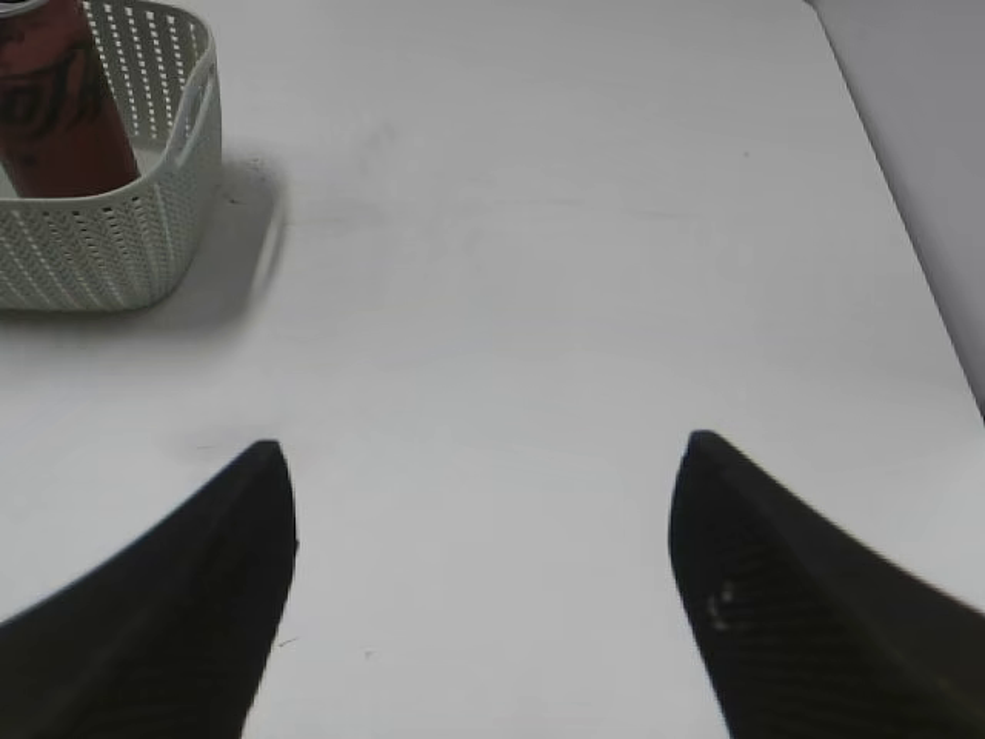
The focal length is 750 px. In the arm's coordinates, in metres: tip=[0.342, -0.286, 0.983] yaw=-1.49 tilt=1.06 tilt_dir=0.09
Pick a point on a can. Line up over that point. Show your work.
Can: at (54, 108)
Spot straight below the gripper: (491, 723)
Offset right in the picture ≈ -0.179 m
Offset up in the picture ≈ 0.220 m
Picture right, in the arm's axes = (cos(yaw), sin(yaw)) = (cos(-1.49), sin(-1.49)) = (0.081, -0.997)
Picture up, in the arm's axes = (-sin(yaw), cos(yaw)) = (0.997, 0.081)
Move = offset right × picture right + offset up × picture up = -0.179 × (0.081, -0.997) + 0.220 × (0.997, 0.081) = (0.205, 0.196) m
New position = tip + move = (0.342, -0.286) + (0.205, 0.196) = (0.547, -0.090) m
Distance to move = √(0.205² + 0.196²) = 0.284 m
Already lined up (within 0.02 m)? 0.284 ≥ 0.02, so no
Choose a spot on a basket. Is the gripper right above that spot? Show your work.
Basket: at (156, 216)
Spot straight below the gripper: (491, 723)
Offset right in the picture ≈ -0.141 m
Offset up in the picture ≈ 0.190 m
Picture right, in the arm's axes = (cos(yaw), sin(yaw)) = (cos(-1.49), sin(-1.49)) = (0.081, -0.997)
Picture up, in the arm's axes = (-sin(yaw), cos(yaw)) = (0.997, 0.081)
Move = offset right × picture right + offset up × picture up = -0.141 × (0.081, -0.997) + 0.190 × (0.997, 0.081) = (0.178, 0.156) m
New position = tip + move = (0.342, -0.286) + (0.178, 0.156) = (0.520, -0.130) m
Distance to move = √(0.178² + 0.156²) = 0.237 m
Lined up (within 0.02 m)? 0.237 ≥ 0.02, so no
